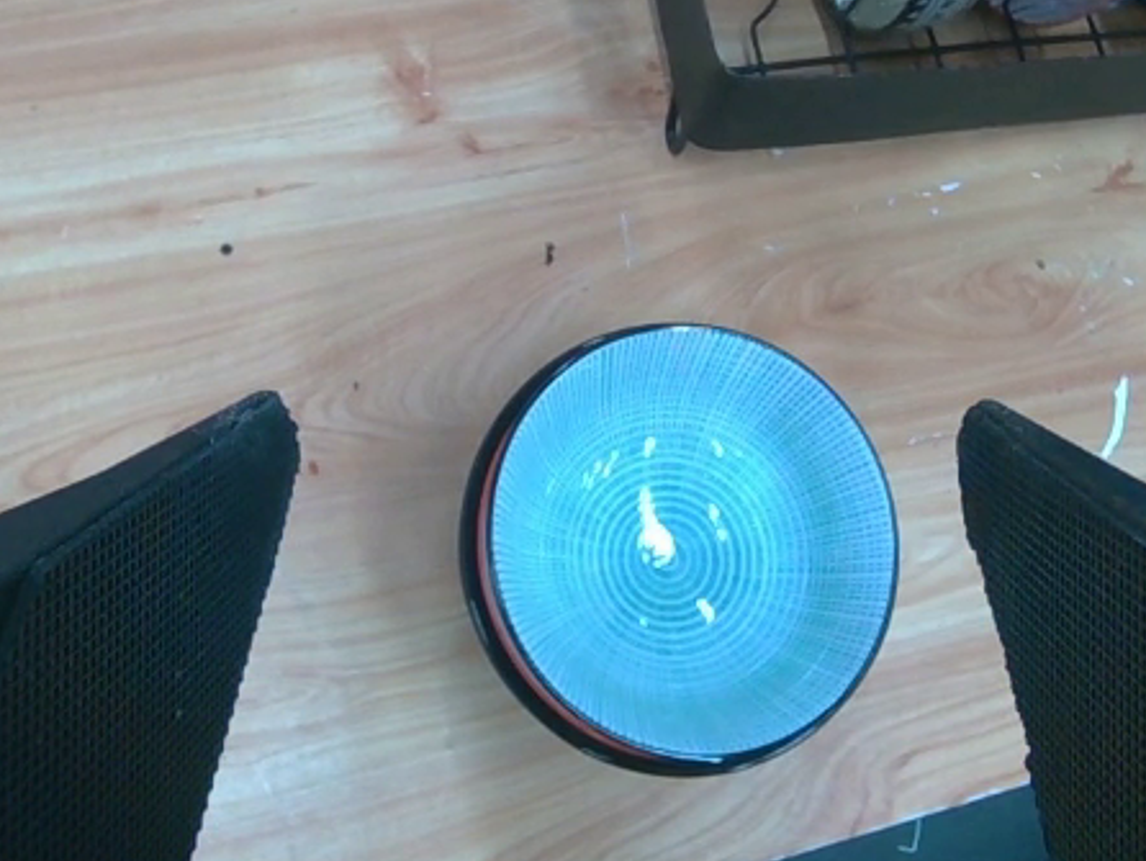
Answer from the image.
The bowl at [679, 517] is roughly 0.117 m across.
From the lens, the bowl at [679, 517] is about 0.318 m away.
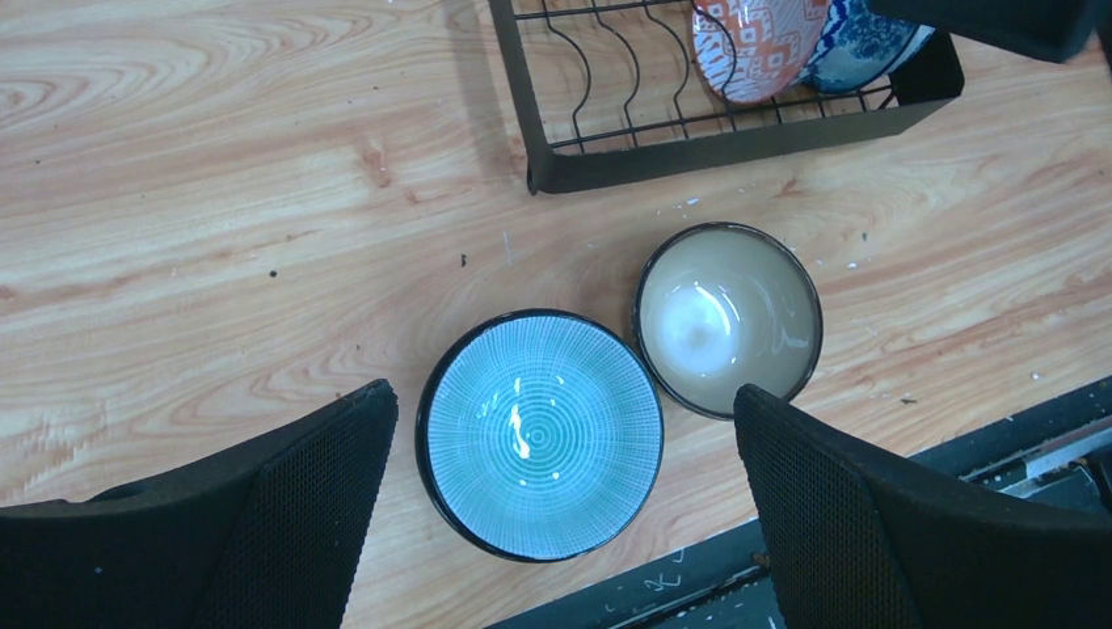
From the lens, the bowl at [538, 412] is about 0.288 m away.
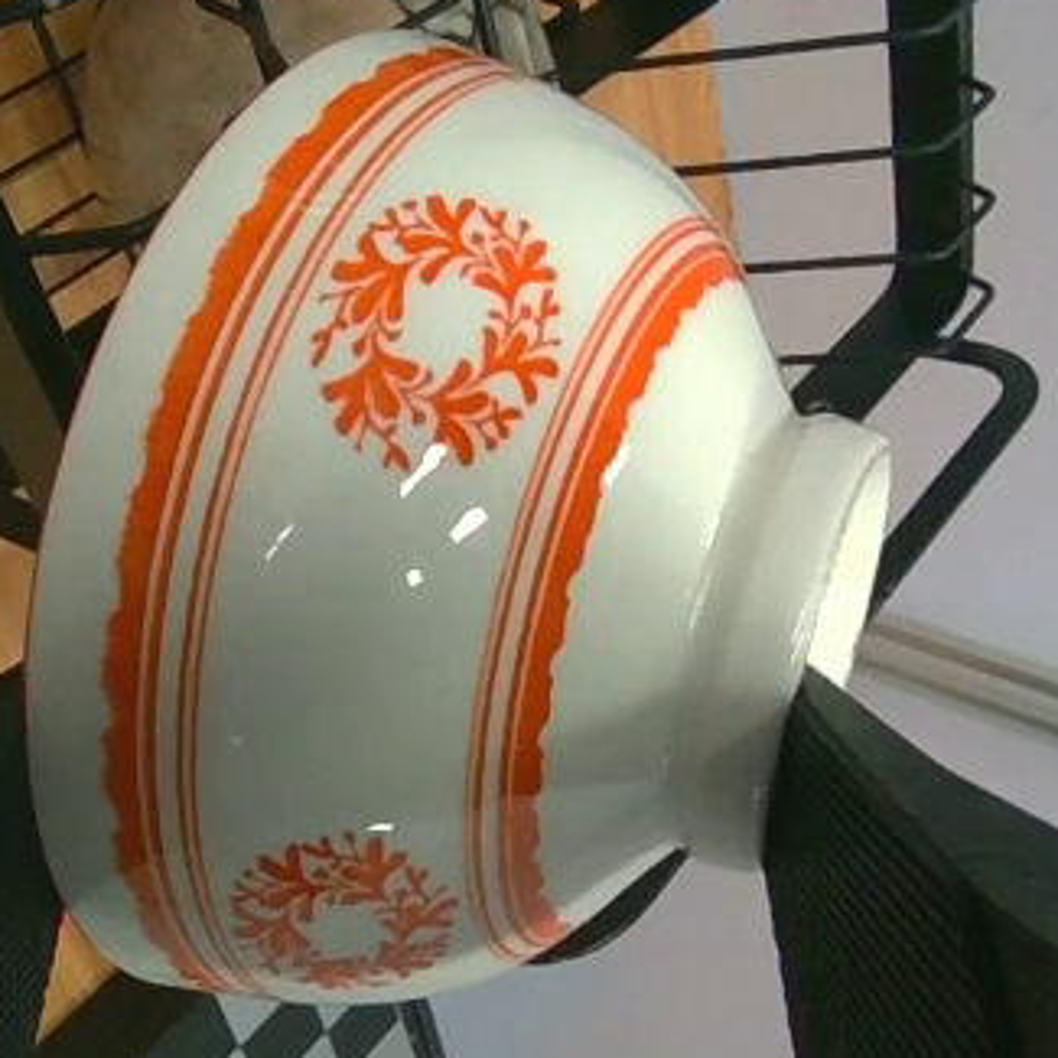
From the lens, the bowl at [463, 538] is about 0.115 m away.
